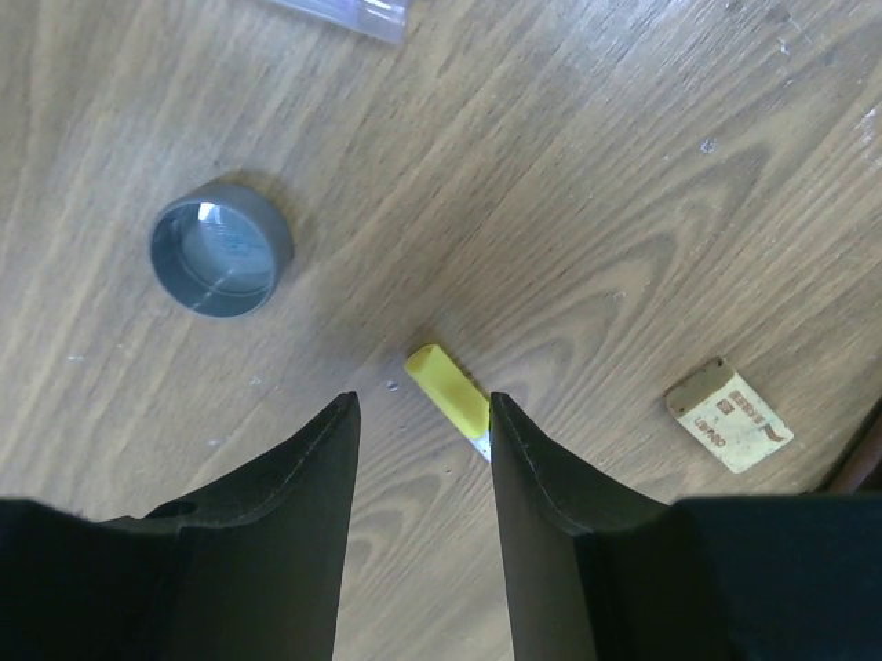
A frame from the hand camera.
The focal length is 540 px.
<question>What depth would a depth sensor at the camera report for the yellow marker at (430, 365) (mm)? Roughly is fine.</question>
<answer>Around 158 mm</answer>
